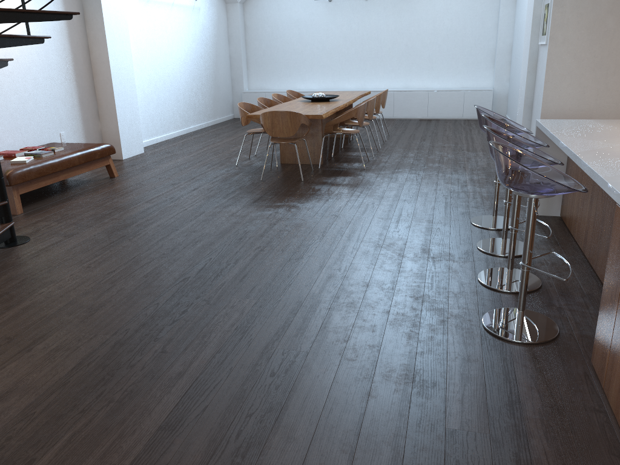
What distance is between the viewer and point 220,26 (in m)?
11.9

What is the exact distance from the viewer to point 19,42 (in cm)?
460

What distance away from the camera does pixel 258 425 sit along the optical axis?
2.24m

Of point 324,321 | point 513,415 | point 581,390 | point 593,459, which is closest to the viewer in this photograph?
point 593,459

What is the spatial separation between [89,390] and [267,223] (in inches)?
102

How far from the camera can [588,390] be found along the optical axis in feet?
7.91

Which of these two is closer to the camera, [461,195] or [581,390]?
[581,390]

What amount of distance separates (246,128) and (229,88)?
6.49 ft

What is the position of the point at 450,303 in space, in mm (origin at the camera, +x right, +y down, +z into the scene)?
(852, 433, 3265)

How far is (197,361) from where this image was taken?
272cm

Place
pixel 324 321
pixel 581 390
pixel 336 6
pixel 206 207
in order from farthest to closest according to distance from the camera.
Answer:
pixel 336 6, pixel 206 207, pixel 324 321, pixel 581 390

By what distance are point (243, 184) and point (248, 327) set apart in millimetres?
3499

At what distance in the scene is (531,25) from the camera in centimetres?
621

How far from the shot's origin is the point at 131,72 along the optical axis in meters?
8.19

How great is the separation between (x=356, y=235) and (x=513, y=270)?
52.3 inches

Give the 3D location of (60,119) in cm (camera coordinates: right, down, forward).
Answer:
(-333, -151, 718)

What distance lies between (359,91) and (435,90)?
2461 mm

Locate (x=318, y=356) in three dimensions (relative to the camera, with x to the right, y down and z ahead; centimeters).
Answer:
(4, 63, 274)

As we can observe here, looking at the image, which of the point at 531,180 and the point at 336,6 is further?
the point at 336,6

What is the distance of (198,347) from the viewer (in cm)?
286

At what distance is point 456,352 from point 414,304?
571mm

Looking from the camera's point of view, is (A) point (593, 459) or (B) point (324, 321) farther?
(B) point (324, 321)

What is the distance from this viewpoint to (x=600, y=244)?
3563 millimetres
